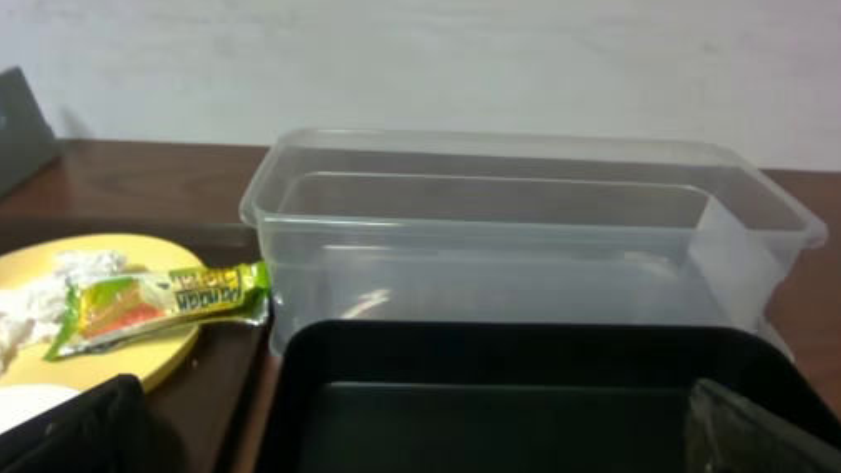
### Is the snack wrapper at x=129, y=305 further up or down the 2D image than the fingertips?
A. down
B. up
B

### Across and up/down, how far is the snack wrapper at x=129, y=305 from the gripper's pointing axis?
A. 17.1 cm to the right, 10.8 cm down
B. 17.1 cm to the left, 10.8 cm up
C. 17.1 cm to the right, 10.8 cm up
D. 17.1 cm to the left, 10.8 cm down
D

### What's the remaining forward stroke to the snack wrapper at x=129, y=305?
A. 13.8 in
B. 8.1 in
B

